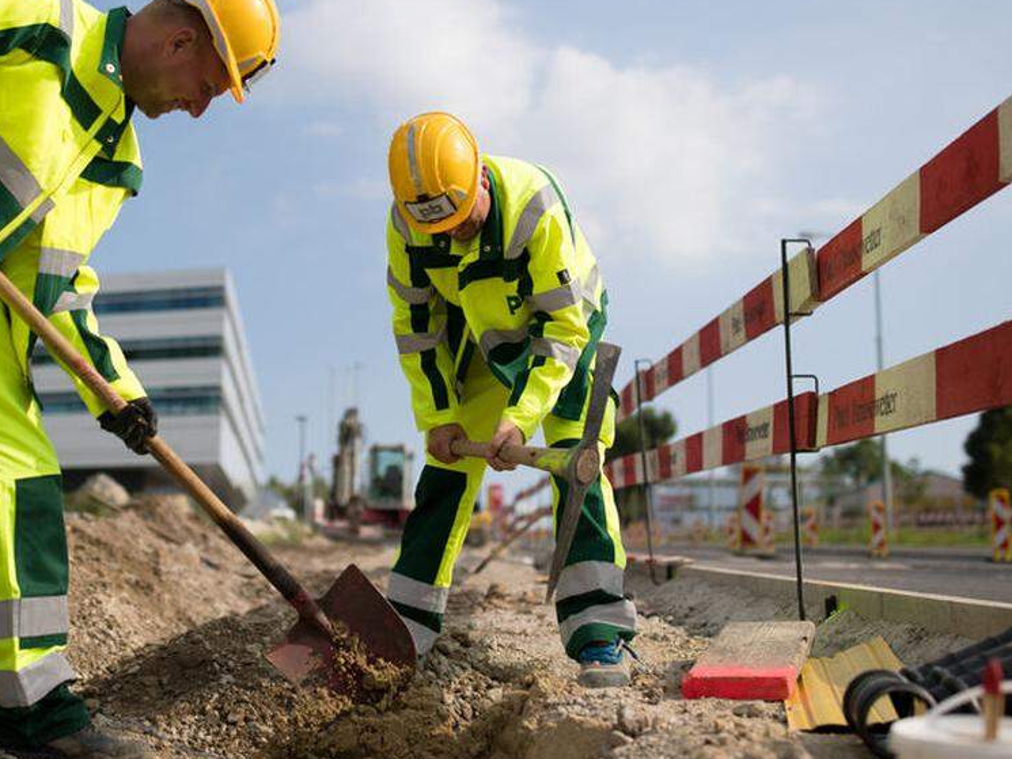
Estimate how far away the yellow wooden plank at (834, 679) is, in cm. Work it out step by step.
Endpoints: (785, 714), (897, 714)
True size: about 32.1 cm
Apparent size = 897 - 785 = 112 px
Focal length: about 1130 px
Depth = focal length * true size / apparent size = 1130 * 32.1 / 112 = 323.9 cm
